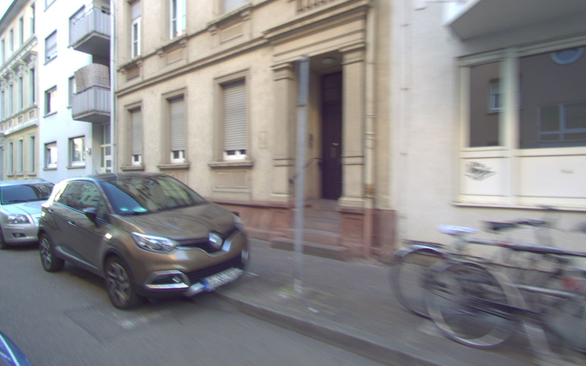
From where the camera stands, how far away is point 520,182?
4694mm

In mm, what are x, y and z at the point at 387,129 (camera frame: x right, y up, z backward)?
(1548, 858, -5701)

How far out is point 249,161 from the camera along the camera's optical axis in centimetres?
757

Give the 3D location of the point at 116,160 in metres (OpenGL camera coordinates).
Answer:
(-6.34, 0.79, -12.01)

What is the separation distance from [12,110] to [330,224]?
2587cm

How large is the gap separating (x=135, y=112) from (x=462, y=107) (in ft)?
33.5

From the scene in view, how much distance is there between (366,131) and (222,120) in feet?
13.3

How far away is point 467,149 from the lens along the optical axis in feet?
16.6

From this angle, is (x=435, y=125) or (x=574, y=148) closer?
(x=574, y=148)

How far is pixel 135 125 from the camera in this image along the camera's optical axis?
11439 millimetres

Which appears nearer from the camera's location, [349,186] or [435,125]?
[435,125]

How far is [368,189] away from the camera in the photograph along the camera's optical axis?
18.9 ft

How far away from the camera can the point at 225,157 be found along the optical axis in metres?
8.58

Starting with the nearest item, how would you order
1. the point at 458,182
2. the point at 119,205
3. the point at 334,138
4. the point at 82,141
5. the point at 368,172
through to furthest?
the point at 119,205 < the point at 458,182 < the point at 368,172 < the point at 334,138 < the point at 82,141

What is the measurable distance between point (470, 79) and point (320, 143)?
3.37 m

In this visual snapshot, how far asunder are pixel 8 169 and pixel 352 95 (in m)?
25.9

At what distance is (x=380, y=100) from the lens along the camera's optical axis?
5.75m

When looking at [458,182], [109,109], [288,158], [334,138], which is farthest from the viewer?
[109,109]

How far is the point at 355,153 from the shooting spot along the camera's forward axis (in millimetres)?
5986

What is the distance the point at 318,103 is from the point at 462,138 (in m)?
3.41

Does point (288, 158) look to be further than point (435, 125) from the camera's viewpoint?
Yes

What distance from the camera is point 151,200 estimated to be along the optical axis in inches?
227

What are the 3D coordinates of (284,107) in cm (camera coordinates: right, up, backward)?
(-18, 150, -697)
